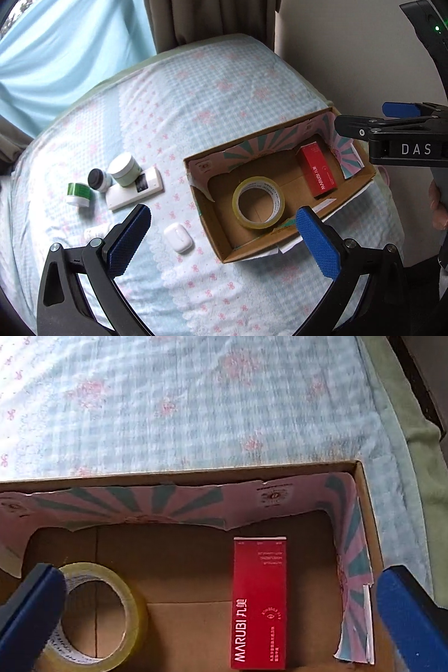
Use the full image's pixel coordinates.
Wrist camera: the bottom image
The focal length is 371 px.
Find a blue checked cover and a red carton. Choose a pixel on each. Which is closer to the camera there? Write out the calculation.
Blue checked cover: pixel (158, 342), depth ~ 41.7 cm
Red carton: pixel (260, 604), depth ~ 26.0 cm
Comparison: 26.0 < 41.7
Answer: red carton
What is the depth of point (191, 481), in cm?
25.0
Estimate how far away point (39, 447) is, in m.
0.376
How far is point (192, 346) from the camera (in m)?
0.414
